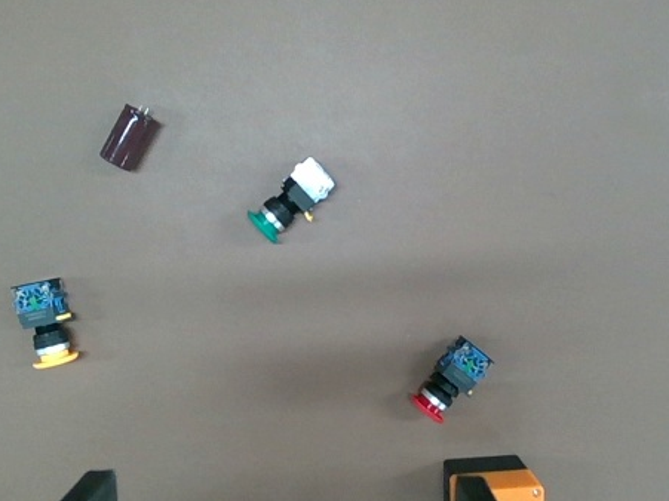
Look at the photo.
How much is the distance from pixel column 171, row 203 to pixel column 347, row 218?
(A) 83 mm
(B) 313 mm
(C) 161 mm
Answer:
(C) 161 mm
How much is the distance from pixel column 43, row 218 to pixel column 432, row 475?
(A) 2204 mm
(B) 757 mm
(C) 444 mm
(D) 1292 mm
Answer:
(C) 444 mm
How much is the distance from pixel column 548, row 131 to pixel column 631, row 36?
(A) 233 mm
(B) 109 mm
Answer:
(B) 109 mm
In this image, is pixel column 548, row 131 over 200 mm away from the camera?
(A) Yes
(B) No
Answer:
(A) Yes
